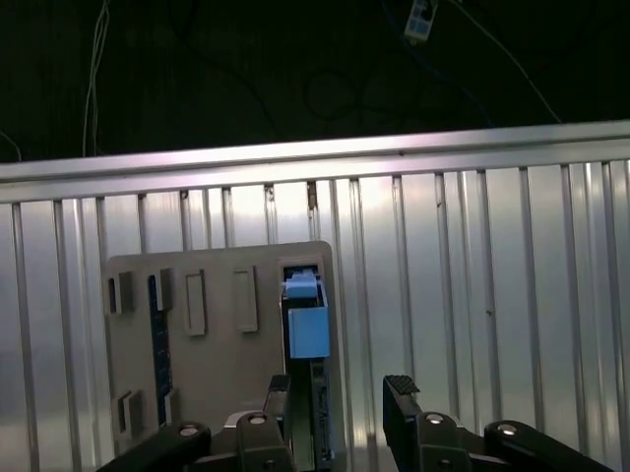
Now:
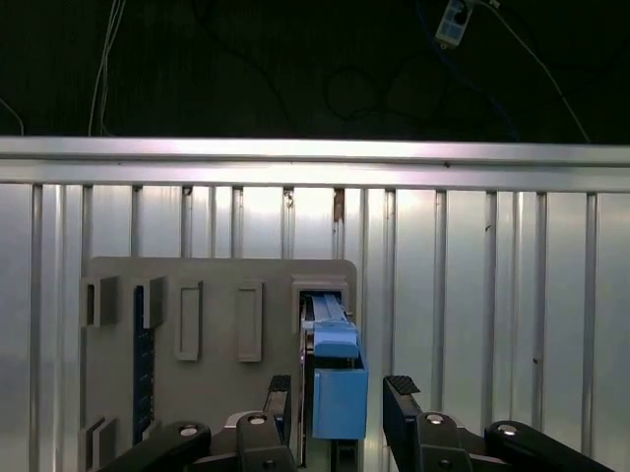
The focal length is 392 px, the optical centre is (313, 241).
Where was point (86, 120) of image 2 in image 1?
[79, 140]
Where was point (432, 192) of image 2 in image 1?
[389, 178]
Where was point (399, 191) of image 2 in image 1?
[361, 179]
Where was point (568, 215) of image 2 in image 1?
[505, 188]
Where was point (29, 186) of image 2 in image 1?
[50, 202]
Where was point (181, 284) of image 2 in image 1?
[185, 272]
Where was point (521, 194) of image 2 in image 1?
[464, 173]
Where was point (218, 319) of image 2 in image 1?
[218, 299]
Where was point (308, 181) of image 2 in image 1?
[285, 178]
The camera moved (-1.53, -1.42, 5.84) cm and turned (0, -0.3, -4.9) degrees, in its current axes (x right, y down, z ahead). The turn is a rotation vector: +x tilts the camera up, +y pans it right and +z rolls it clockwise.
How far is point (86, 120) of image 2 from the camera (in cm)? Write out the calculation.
Same point in image 1: (79, 140)
Lens distortion: small
With the camera's turn undone = (79, 140) rotated by (0, 0.3, 4.9) degrees = (91, 121)
Disparity in x = 91 - 86 = 5 px, too small to triangulate
Depth by eye ≈ 114.6 cm
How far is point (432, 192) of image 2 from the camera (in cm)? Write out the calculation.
Same point in image 1: (389, 178)
Lens distortion: small
With the camera's turn undone = (389, 178) rotated by (0, 0.3, 4.9) degrees = (396, 185)
Disparity in x = 396 - 432 = -36 px
Pixels from centre = 396 - 313 = 83 px
Depth = (focal length × move right - pixels from centre × move ahead) / disparity = (392 × (-1.53) - 83 × 5.84) / (-36) = (-599.76 - 484.72) / (-36) = -1084.48 / (-36) = 30.1 cm
